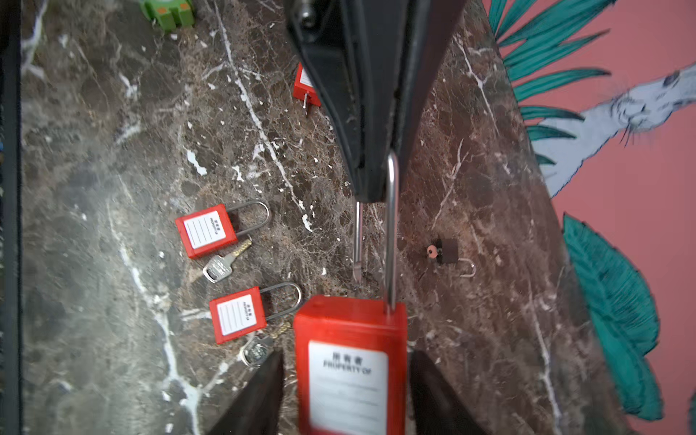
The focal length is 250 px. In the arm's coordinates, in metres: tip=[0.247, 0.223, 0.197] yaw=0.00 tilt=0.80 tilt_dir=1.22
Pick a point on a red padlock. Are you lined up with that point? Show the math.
Red padlock: at (350, 358)
Where the gripper would land, going straight down: (342, 363)
Error right in the image ≈ -0.003 m
Error up in the image ≈ 0.006 m
Image right, in the arm's axes = (cos(yaw), sin(yaw)) = (cos(0.00), sin(0.00)) = (1.000, 0.000)
Image up, in the arm's axes = (-sin(yaw), cos(yaw)) = (0.000, 1.000)
Move = error right · image right + error up · image up = -0.003 · (1.000, 0.000) + 0.006 · (0.000, 1.000) = (-0.003, 0.006) m
Goal = tip + move = (0.247, 0.223) + (-0.003, 0.006) = (0.244, 0.229) m
Length of the move = √((-0.003)² + 0.006²) = 0.007 m
Lined up (within 0.02 m)? 0.007 < 0.02, so yes
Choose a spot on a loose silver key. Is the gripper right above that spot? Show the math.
Loose silver key: at (220, 265)
Where the gripper would land, going straight down: (342, 363)
Error right in the image ≈ -0.068 m
Error up in the image ≈ 0.054 m
Image right, in the arm's axes = (cos(yaw), sin(yaw)) = (cos(0.00), sin(0.00)) = (1.000, 0.000)
Image up, in the arm's axes = (-sin(yaw), cos(yaw)) = (0.000, 1.000)
Move = error right · image right + error up · image up = -0.068 · (1.000, 0.000) + 0.054 · (0.000, 1.000) = (-0.068, 0.054) m
Goal = tip + move = (0.247, 0.223) + (-0.068, 0.054) = (0.179, 0.277) m
Length of the move = √((-0.068)² + 0.054²) = 0.087 m
Lined up (within 0.02 m)? 0.087 ≥ 0.02, so no
